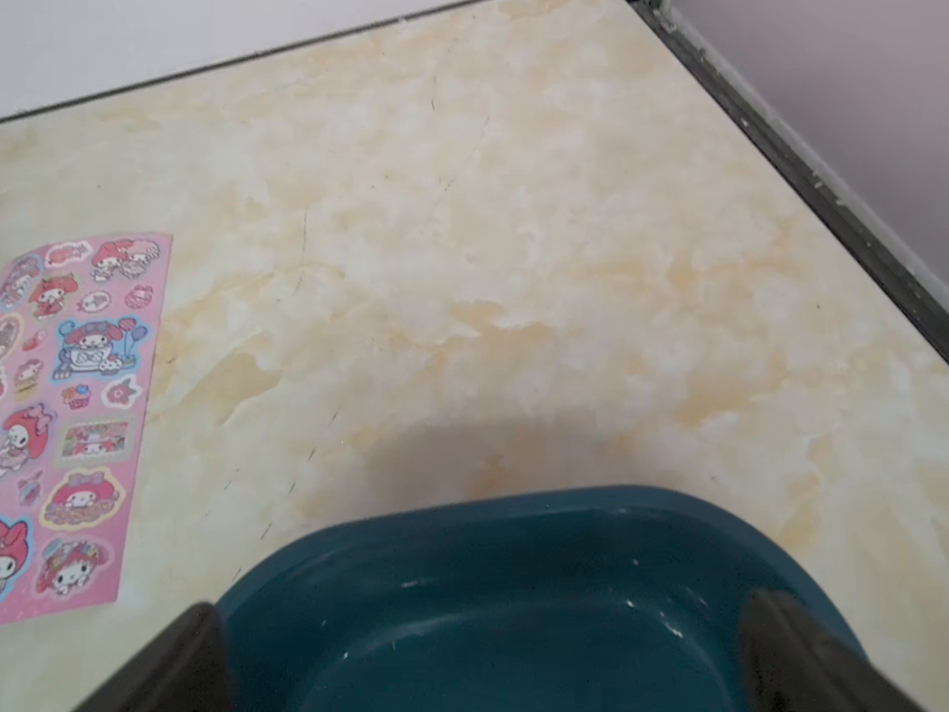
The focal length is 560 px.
Which way is the sticker sheet at (9, 552) from the gripper, left or right? Answer in a sentence.
Answer:
Measured against the claw, the sticker sheet at (9, 552) lies left.
Compute the distance along the gripper's forward axis from the finger tips to the sticker sheet at (9, 552). Answer in a sentence.
Answer:
The gripper's remaining advance to be level with the sticker sheet at (9, 552) is 9 centimeters.
